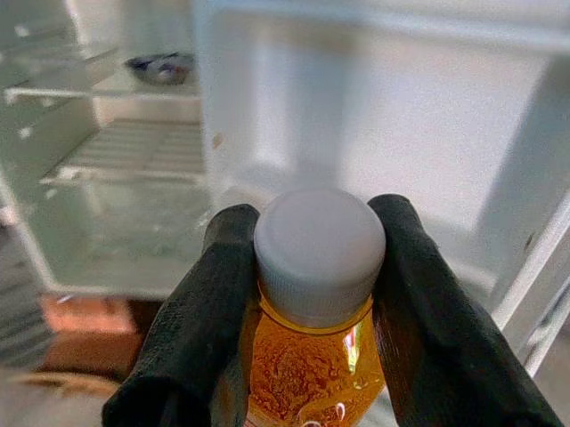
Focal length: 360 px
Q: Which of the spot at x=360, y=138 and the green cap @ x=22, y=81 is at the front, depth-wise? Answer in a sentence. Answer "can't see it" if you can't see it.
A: can't see it
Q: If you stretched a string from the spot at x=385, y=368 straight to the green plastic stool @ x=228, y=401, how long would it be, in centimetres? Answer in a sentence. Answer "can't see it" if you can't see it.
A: can't see it
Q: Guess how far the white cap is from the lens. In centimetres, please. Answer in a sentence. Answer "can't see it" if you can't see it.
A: The z-distance from the camera to the white cap is 7.2 cm.
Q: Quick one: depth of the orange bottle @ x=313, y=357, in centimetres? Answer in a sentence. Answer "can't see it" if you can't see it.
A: The z-distance from the camera to the orange bottle @ x=313, y=357 is 9.1 cm.
